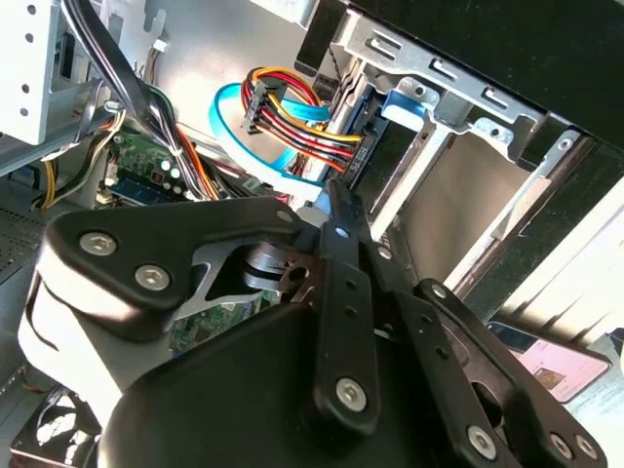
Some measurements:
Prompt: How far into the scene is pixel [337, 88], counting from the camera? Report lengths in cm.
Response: 26.1 cm

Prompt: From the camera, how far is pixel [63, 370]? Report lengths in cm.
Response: 8.0 cm

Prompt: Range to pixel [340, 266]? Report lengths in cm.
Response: 9.9 cm

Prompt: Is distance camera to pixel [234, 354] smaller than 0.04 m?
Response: No

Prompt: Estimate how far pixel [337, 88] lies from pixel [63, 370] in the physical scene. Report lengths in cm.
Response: 23.2 cm

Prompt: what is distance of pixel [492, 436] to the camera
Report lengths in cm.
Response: 6.9 cm

